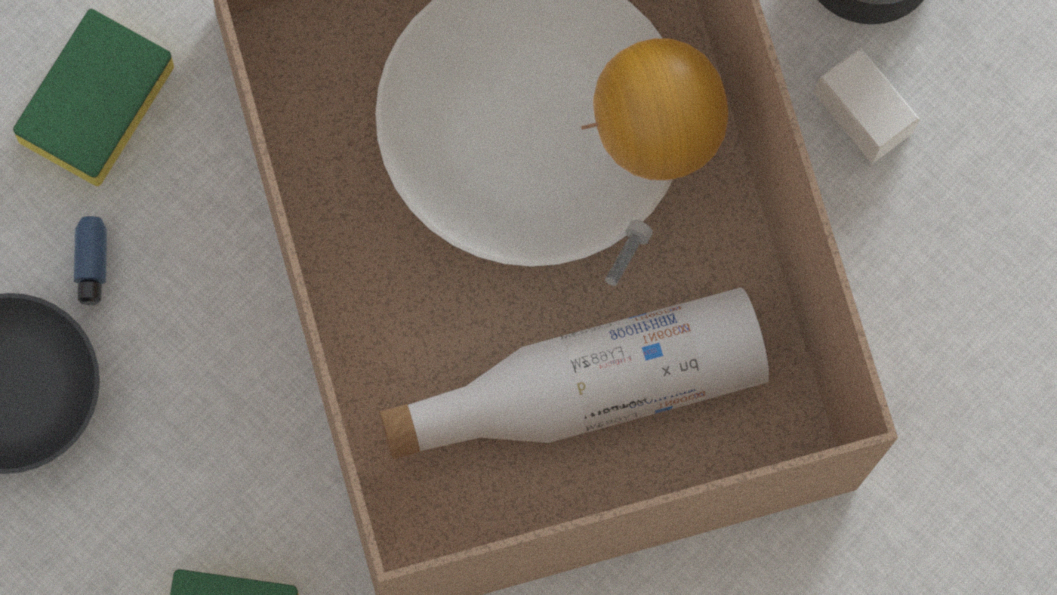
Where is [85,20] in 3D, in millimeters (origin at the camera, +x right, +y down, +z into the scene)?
(-275, -172, 1891)

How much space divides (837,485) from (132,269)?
0.453 m

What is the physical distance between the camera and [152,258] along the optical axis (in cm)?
188.5

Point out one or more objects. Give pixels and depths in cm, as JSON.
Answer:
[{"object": "bowl", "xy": [511, 127], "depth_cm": 190.4}, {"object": "plug", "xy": [90, 259], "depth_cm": 186.3}]

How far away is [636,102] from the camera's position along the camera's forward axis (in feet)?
5.821

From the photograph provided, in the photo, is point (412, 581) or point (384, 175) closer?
point (412, 581)

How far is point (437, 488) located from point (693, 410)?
16.4cm

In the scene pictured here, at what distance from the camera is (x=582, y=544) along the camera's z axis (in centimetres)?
175.3

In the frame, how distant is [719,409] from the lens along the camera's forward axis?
187.1 centimetres

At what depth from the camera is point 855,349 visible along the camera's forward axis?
1731 mm

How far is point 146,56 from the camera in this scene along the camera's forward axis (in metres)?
1.887

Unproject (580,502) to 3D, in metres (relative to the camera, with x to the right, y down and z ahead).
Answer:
(0.031, 0.125, 1.855)

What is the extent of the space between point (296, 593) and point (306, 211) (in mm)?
245

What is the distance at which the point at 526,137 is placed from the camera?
190.3 cm

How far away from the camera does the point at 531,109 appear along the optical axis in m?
1.908

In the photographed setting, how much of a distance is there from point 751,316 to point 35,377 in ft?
1.437

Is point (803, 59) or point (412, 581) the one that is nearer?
point (412, 581)

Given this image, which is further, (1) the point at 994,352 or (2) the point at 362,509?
(1) the point at 994,352
